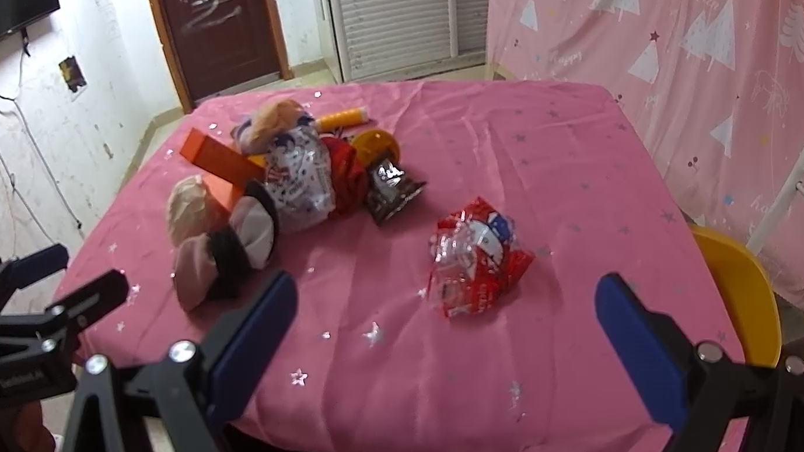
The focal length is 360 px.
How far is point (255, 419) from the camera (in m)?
0.143
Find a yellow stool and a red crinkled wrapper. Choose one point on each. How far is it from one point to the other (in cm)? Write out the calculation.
Yellow stool: at (740, 295), depth ≈ 33.9 cm
Red crinkled wrapper: at (477, 258), depth ≈ 20.2 cm
Gap in the image plane ≈ 39.1 cm
Depth gap = 33.9 - 20.2 = 13.7 cm
Total distance = √(gap in the image plane² + depth gap²) = √(39.1² + 13.7²) = 41.4 cm
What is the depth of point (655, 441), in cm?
13.4
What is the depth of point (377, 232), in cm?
25.0
